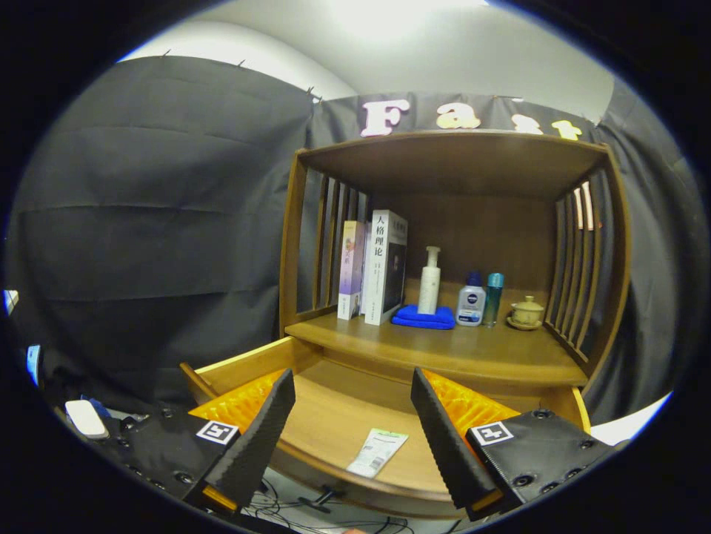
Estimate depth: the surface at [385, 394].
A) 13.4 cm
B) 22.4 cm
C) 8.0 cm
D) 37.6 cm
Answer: D)
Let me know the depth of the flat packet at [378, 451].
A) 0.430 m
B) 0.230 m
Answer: B)
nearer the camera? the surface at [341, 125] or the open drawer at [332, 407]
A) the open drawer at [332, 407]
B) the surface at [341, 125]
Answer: A)
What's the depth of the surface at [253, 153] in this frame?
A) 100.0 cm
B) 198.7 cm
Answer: A)
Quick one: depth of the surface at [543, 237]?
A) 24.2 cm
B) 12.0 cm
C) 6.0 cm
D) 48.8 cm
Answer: D)
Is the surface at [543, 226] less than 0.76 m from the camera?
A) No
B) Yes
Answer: B)
